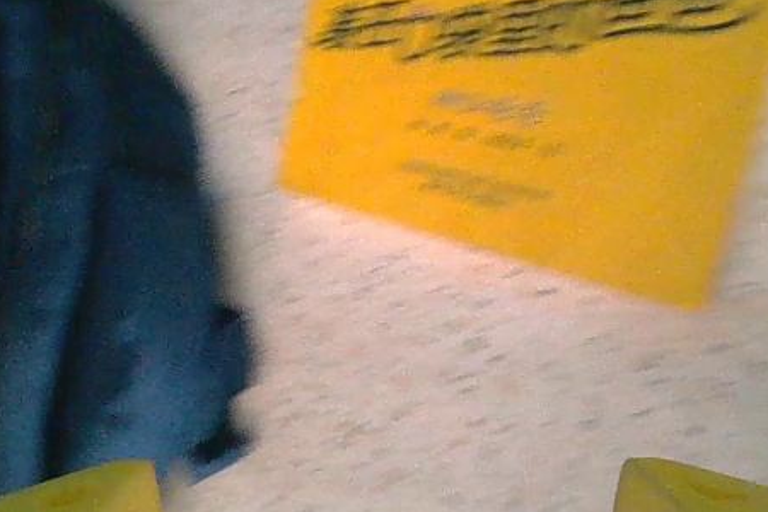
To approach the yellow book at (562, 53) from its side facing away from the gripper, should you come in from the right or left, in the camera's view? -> right
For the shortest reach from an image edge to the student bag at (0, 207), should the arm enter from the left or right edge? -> left
